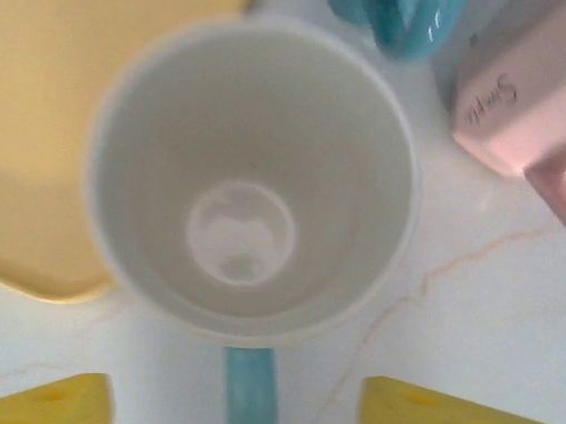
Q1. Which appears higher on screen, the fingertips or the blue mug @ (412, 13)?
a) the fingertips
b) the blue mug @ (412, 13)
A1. b) the blue mug @ (412, 13)

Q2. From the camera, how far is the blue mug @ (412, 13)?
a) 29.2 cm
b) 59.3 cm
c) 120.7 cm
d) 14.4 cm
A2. d) 14.4 cm

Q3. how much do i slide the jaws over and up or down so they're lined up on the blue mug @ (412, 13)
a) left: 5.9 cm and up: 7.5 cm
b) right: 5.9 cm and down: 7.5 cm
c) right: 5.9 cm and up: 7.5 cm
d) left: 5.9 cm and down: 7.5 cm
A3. c) right: 5.9 cm and up: 7.5 cm

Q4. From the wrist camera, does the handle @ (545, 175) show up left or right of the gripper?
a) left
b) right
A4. b) right

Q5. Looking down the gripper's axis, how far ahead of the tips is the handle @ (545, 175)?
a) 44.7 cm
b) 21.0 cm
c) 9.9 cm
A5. c) 9.9 cm

